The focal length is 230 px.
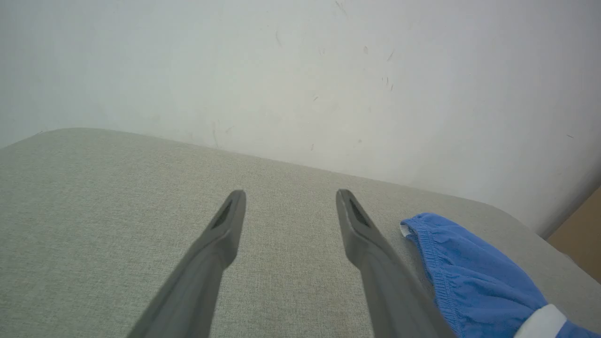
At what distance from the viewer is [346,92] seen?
0.58 meters

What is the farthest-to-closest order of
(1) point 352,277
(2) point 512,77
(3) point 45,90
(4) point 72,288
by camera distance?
(2) point 512,77 → (3) point 45,90 → (1) point 352,277 → (4) point 72,288

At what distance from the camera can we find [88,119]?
1.869 feet

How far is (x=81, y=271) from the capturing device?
19.1 centimetres

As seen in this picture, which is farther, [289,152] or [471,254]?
[289,152]

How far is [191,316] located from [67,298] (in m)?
0.21

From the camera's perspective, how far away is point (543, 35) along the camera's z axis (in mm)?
534

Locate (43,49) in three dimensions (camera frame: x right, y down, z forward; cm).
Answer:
(-57.7, -25.3, 48.6)

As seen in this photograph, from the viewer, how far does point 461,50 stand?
1.783ft

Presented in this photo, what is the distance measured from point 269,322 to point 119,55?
618mm

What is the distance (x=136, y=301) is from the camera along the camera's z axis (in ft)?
0.60

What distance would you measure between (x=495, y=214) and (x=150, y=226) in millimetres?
622

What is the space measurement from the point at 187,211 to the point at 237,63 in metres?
0.38

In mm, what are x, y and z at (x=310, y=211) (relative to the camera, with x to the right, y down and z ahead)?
(15, 70, 329)

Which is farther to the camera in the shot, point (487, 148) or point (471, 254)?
point (487, 148)

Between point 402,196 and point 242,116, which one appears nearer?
point 402,196

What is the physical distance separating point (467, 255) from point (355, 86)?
431 mm

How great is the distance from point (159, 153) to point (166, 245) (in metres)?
0.22

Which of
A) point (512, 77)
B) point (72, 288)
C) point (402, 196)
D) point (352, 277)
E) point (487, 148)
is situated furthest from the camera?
point (487, 148)

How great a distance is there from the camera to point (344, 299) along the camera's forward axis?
22.2 cm

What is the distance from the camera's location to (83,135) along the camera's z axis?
0.40m

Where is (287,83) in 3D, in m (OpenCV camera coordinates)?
(-0.029, -0.189, 0.559)

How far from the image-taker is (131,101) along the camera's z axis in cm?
55.6
